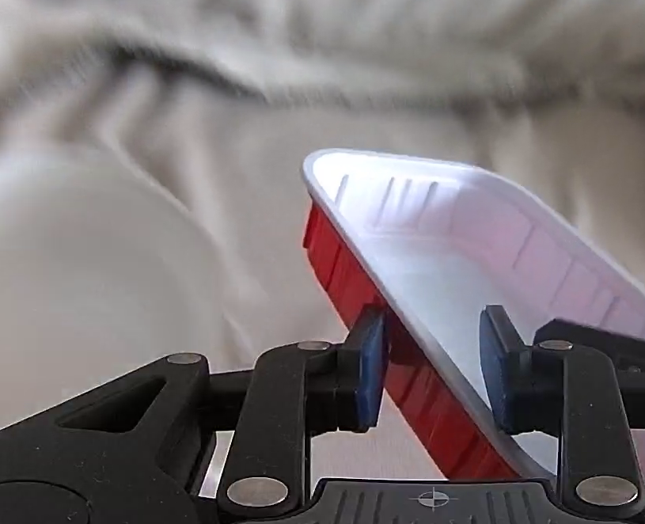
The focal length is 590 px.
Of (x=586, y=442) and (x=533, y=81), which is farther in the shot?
(x=533, y=81)

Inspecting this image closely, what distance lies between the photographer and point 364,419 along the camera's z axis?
103mm

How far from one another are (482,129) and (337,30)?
0.585 feet

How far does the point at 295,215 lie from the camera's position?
0.430 meters

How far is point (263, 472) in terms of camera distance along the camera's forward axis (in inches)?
2.79

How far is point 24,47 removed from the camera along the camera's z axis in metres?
0.445

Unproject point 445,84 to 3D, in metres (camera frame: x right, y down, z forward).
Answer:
(0.121, -0.178, 0.565)

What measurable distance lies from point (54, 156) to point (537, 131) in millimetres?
466

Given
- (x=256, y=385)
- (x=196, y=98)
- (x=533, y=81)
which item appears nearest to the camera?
(x=256, y=385)

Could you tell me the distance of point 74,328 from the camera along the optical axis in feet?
1.083

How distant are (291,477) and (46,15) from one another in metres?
0.520

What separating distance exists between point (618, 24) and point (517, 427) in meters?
0.680

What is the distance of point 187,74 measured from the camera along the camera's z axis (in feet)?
1.607

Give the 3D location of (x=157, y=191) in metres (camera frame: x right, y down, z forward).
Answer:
(-0.119, -0.047, 0.411)

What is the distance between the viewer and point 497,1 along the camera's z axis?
0.567 meters

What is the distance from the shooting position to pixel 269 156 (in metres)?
0.460

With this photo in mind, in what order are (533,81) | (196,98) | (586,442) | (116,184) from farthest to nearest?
(533,81), (196,98), (116,184), (586,442)

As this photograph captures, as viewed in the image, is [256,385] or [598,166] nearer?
[256,385]

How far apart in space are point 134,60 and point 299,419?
1.547 feet

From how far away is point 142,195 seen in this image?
0.406 m

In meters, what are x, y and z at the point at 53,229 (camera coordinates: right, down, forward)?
(-0.181, -0.016, 0.367)

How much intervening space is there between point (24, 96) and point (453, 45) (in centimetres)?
44.1

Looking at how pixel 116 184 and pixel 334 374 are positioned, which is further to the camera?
pixel 116 184
